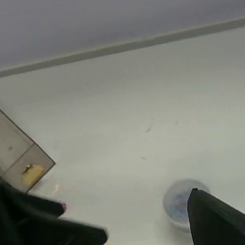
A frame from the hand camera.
Prompt: Depth to the spot at [180, 168], please. In cm, please. Roughly is fine. Digits only.
Response: 51

Prompt: What's the z-distance of the spot at [77, 58] from the camera? In cm, please. Roughly is fine. Digits only.
Response: 76

Prompt: what is distance between the spot at [128, 157] and the spot at [37, 241]
In cm, please. Roughly is fine. Digits only.
Response: 31

Prompt: Which one's nearer, the spot at [128, 157] or the spot at [74, 90]?
Response: spot at [128, 157]

Prompt: Which of these is closer to the viewer: the spot at [37, 241] or the spot at [173, 58]?
Response: spot at [37, 241]

